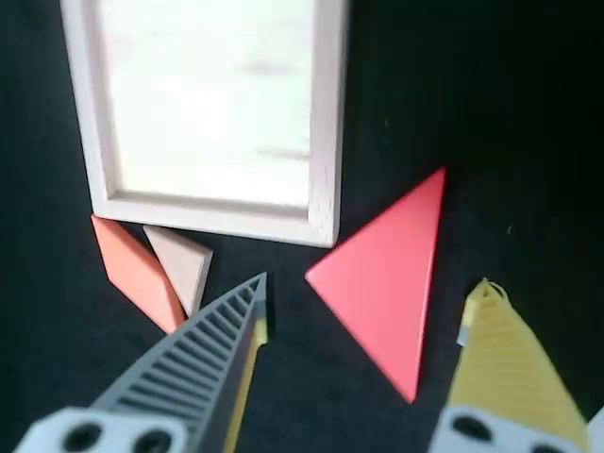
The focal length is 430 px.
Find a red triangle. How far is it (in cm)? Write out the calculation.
Position in the image: (372, 280)
Edges: (309, 270), (429, 285)
Size in pixels = √((429 - 309)² + (285 - 270)²) = 121 px
Actual size ≈ 4.7 cm
Depth = focal length × actual size / size in pixels = 430 × 4.7 / 121 = 16.7 cm
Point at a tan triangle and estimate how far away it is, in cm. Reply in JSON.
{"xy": [185, 259], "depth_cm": 19.5}
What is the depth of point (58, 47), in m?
0.199
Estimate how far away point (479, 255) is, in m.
0.155
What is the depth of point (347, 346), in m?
0.187
